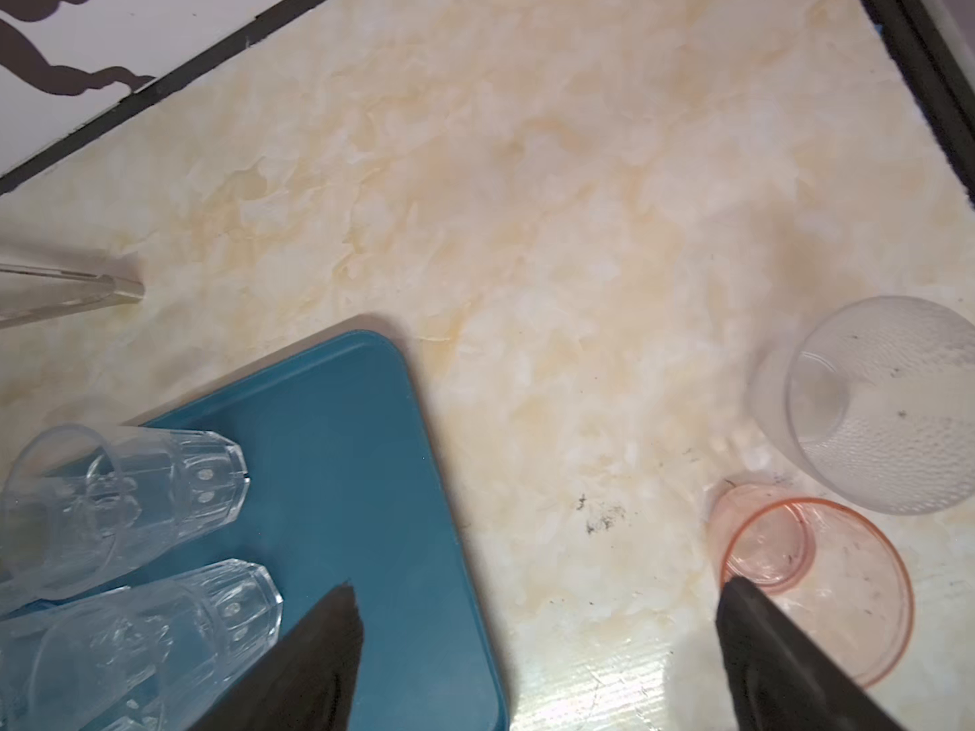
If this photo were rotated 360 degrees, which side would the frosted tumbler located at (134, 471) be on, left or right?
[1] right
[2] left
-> [2] left
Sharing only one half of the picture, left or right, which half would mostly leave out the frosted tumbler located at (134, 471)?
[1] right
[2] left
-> [1] right
